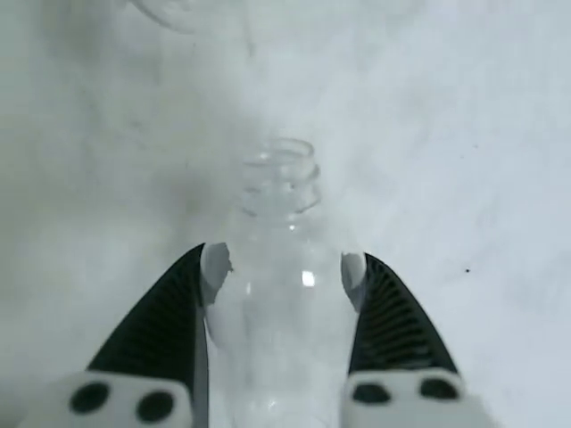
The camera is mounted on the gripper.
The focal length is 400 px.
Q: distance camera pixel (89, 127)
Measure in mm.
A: 132 millimeters.
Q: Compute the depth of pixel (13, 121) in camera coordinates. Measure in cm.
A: 13.0 centimeters.
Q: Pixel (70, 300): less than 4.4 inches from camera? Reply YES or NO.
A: NO.
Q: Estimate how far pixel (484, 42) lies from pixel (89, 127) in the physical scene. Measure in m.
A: 0.132 meters.
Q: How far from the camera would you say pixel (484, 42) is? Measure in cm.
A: 13.3 centimeters.
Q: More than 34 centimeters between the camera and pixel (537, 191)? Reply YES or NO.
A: NO.
